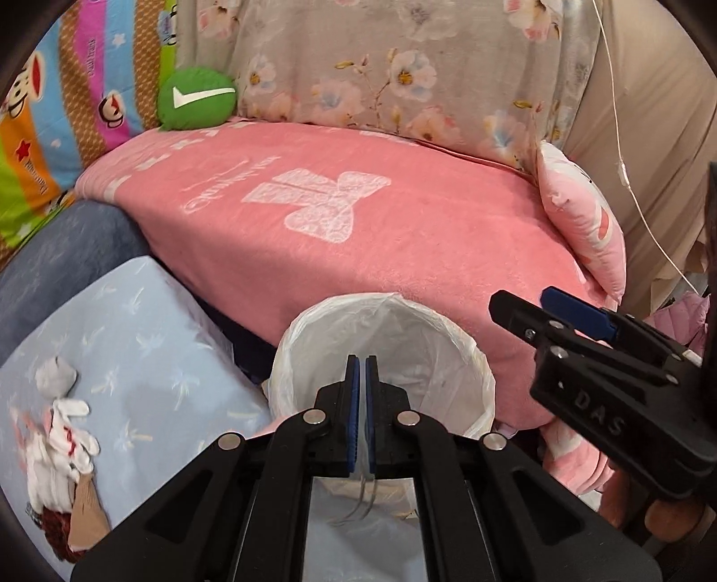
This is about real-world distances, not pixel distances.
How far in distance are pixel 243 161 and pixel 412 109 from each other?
0.54 metres

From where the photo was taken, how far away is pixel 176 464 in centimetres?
18.0

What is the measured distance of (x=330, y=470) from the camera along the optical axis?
65mm

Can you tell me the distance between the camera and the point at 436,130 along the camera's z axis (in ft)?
2.46

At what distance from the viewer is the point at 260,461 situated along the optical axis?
0.07 metres

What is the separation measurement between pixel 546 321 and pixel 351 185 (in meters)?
0.47

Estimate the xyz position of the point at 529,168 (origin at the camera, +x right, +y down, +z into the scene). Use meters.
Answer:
(0.539, -0.411, 0.722)

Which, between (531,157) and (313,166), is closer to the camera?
(313,166)

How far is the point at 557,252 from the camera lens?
468mm

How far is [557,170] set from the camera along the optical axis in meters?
0.50

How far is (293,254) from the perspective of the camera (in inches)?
14.40

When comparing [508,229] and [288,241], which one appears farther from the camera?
[508,229]

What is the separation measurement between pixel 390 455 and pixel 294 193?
0.47 meters

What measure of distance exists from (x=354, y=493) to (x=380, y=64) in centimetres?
97.5

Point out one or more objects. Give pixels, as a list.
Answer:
- grey crumpled wad (56, 376)

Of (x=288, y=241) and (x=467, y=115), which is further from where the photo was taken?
(x=467, y=115)

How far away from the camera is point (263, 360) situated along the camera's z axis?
53.8 centimetres

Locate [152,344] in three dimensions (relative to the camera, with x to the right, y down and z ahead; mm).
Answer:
(-261, 63, 262)
